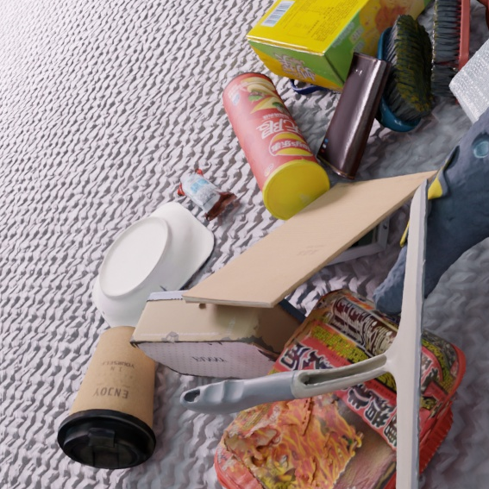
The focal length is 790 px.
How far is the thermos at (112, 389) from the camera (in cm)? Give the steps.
Edge pixels: (108, 328), (107, 468)
Physical span across the line of sight ≈ 14.1 cm
Span in pixels = √((108 - 107)² + (468 - 328)²) = 140 px
Depth = focal length × physical span / span in pixels = 790 × 14.1 / 140 = 79.6 cm
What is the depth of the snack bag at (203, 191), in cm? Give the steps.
Edge pixels: (183, 176), (224, 211)
Physical span across the line of sight ≈ 6.5 cm
Span in pixels = √((224 - 183)² + (211 - 176)²) = 54 px
Depth = focal length × physical span / span in pixels = 790 × 6.5 / 54 = 95.1 cm
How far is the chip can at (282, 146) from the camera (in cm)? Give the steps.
Edge pixels: (230, 80), (305, 207)
Physical span across the line of sight ≈ 16.5 cm
Span in pixels = √((305 - 230)² + (207 - 80)²) = 147 px
Depth = focal length × physical span / span in pixels = 790 × 16.5 / 147 = 88.7 cm
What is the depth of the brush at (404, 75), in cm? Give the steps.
Edge pixels: (406, 15), (405, 131)
Physical span across the line of sight ≈ 12.2 cm
Span in pixels = √((406 - 405)² + (131 - 15)²) = 116 px
Depth = focal length × physical span / span in pixels = 790 × 12.2 / 116 = 83.1 cm
